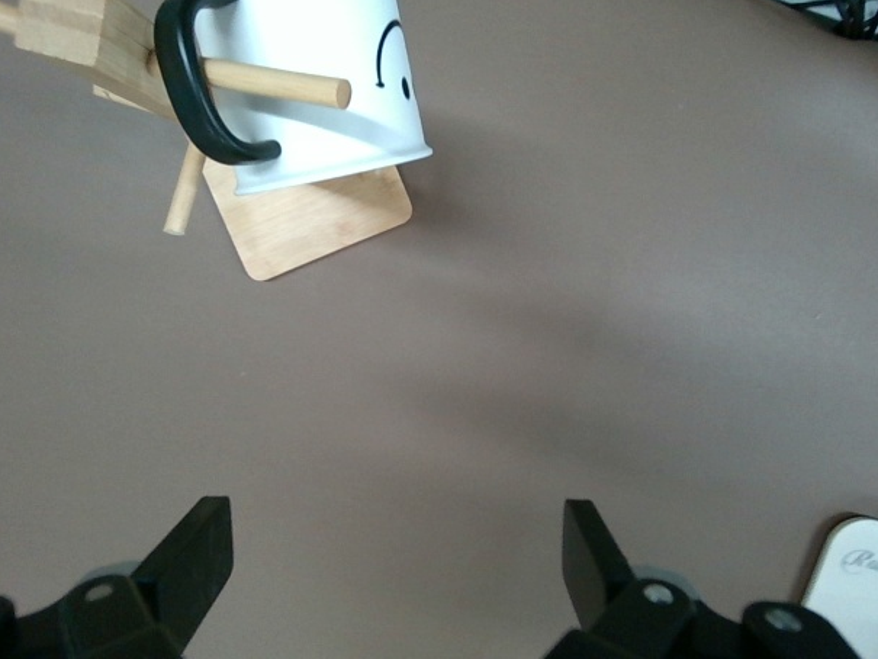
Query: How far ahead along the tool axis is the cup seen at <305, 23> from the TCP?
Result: To be level with the cup seen at <305, 23>, the gripper must still advance 5.7 cm.
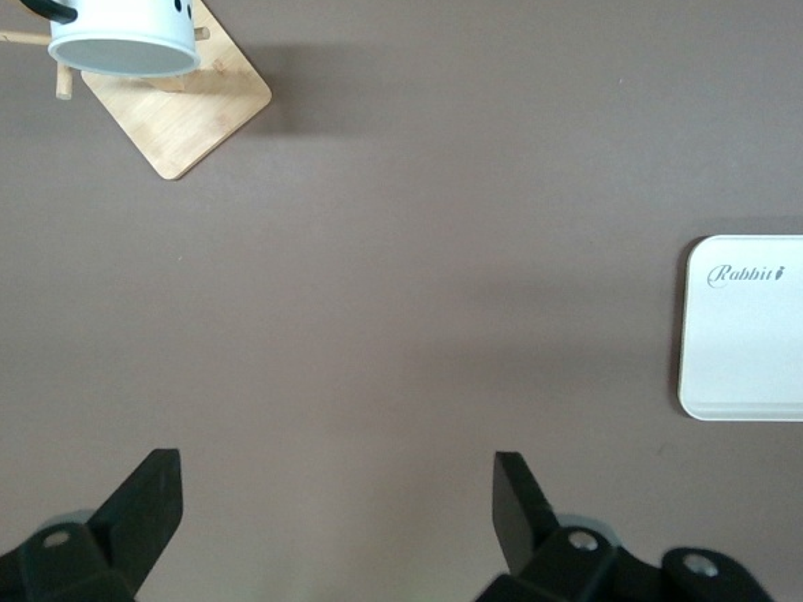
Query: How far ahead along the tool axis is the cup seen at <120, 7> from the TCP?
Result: To be level with the cup seen at <120, 7>, the gripper must still advance 16.9 cm.
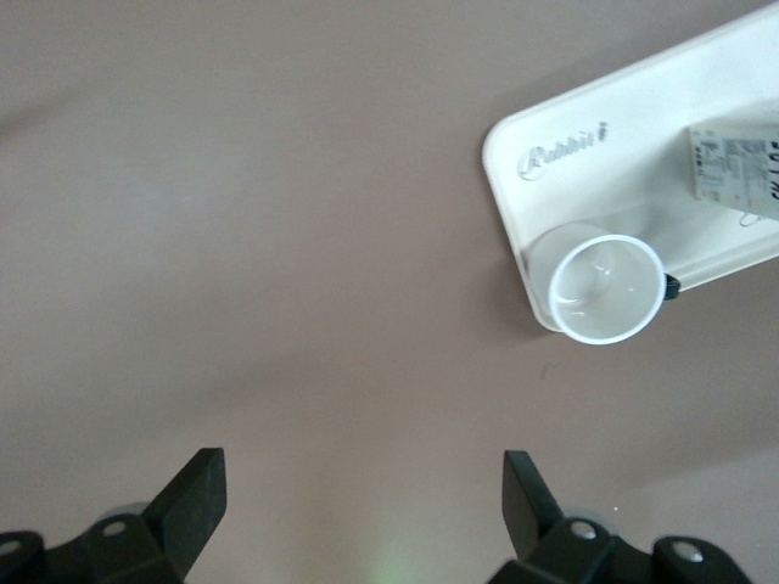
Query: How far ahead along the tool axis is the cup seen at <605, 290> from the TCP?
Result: To be level with the cup seen at <605, 290>, the gripper must still advance 31.4 cm.
